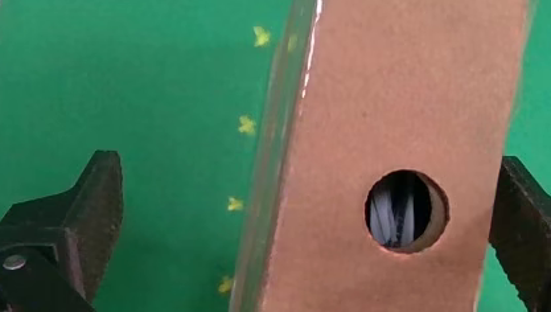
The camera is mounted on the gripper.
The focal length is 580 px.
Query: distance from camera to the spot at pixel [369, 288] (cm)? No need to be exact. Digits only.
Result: 12
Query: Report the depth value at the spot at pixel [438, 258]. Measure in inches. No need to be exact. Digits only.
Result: 5
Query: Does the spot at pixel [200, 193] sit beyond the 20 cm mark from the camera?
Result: yes
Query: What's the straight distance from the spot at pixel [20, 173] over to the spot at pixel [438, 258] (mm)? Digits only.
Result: 331
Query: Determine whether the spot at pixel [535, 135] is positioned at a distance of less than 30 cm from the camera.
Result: no
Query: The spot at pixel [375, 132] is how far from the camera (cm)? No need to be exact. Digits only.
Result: 12
